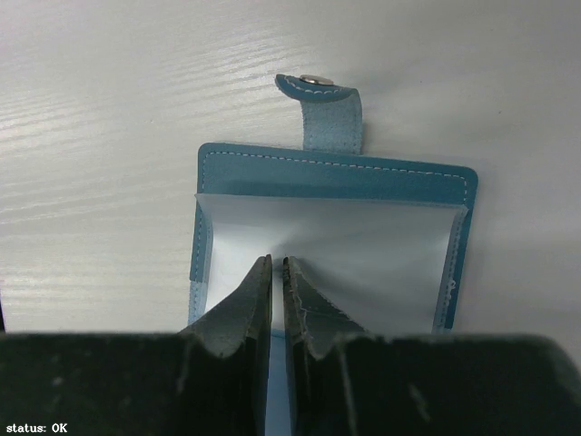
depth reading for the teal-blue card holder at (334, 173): 5.7 in
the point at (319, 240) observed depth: 5.9 in
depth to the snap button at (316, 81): 5.9 in
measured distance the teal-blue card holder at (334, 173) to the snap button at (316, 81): 1.4 in
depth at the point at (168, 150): 6.5 in
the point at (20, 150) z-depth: 7.1 in
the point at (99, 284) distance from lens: 7.0 in
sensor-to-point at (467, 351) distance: 1.3 in
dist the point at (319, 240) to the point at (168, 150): 2.9 in
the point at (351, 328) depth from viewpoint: 3.2 in
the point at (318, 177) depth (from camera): 5.8 in
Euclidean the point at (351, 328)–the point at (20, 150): 7.1 in
